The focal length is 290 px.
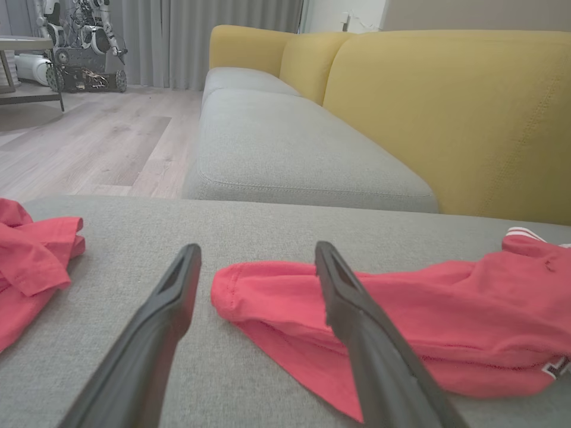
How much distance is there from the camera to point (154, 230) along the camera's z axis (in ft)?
1.022

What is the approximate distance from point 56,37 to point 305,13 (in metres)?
2.455

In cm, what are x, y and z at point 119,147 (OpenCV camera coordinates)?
(-89.6, -36.5, 150.1)

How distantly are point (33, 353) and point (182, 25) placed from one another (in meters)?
3.730

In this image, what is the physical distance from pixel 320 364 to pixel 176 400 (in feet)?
0.315

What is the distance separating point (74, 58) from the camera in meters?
2.481

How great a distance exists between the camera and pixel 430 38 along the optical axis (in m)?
0.856

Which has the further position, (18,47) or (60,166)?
(18,47)

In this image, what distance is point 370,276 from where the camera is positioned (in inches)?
9.10

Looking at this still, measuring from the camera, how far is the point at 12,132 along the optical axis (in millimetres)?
1449

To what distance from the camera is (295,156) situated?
2.152 feet

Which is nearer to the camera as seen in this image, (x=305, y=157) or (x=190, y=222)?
(x=190, y=222)

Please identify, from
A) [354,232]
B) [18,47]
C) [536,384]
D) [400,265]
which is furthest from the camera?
[18,47]

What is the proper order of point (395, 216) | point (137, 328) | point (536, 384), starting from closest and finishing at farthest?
point (137, 328) < point (536, 384) < point (395, 216)

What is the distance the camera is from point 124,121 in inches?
75.45

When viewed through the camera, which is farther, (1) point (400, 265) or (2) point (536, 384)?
(1) point (400, 265)

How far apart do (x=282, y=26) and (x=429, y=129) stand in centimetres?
316.7

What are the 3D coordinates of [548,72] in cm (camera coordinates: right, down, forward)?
(46.8, -25.2, 54.8)

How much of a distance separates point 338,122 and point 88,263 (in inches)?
37.75

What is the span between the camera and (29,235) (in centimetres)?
21.8

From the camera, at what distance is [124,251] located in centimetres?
27.1

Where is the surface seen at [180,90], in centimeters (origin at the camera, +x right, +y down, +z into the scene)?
(-119.5, -141.1, 325.2)

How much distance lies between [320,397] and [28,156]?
166.6 centimetres
